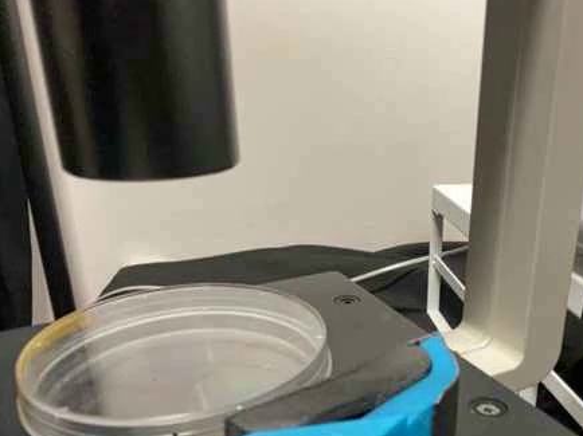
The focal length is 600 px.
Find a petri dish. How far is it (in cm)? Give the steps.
Position in the image: (132, 381)
Opposite edges: (19, 410), (329, 355)
Span in the image = √((329 − 19)² + (410 − 355)²) = 315 px
Real span ≈ 8.6 cm
Distance from the camera = focal length × real span / span in the image = 600 × 8.6 / 315 = 16.4 cm
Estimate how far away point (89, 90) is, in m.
0.137
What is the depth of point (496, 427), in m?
0.182
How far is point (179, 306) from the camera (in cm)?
20.4
